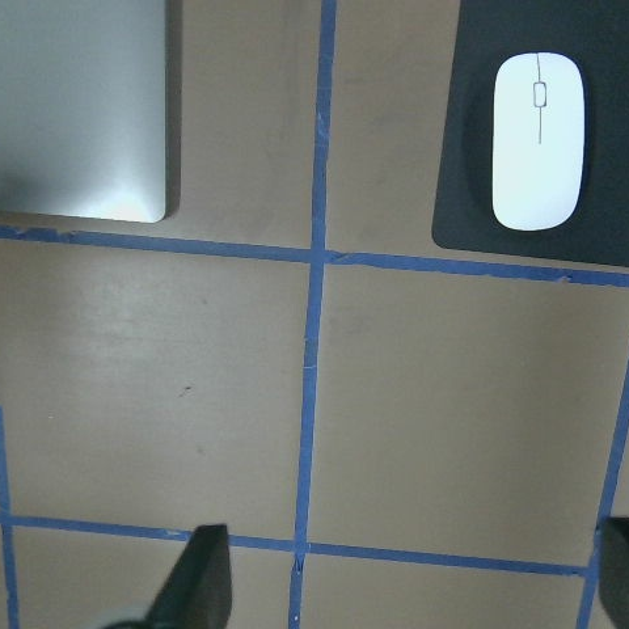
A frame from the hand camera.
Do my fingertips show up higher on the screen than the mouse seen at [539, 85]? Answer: no
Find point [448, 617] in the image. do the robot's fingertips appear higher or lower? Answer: higher
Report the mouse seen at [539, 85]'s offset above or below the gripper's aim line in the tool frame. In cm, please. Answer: up by 18.2
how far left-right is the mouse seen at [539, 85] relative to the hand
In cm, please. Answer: right by 9.7
